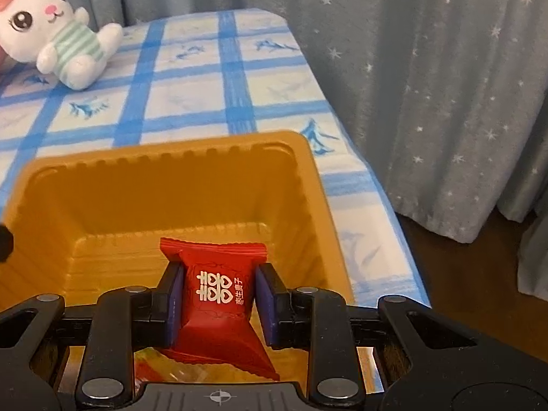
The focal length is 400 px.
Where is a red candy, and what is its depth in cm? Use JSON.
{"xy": [216, 331], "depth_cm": 12.6}
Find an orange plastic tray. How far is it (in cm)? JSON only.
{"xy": [87, 220], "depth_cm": 30.3}
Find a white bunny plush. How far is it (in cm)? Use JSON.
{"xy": [37, 28], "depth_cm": 42.7}
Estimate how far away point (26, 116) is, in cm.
45.9
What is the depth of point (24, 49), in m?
0.428
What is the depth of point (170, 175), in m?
0.286
